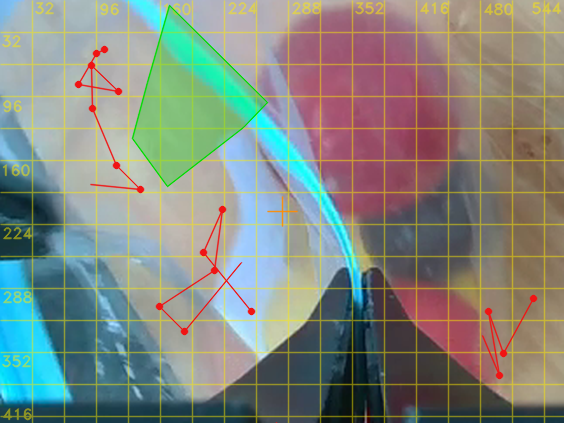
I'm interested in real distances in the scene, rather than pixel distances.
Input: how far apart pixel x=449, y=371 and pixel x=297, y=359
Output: 0.8in
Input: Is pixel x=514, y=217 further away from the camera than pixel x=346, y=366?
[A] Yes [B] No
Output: A
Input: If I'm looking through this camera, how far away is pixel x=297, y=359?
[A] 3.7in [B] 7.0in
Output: A
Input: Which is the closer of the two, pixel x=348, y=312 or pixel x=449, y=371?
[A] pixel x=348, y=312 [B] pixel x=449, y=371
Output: B
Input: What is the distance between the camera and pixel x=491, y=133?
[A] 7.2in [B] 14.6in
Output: B
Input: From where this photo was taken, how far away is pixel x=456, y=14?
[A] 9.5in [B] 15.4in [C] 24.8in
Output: B
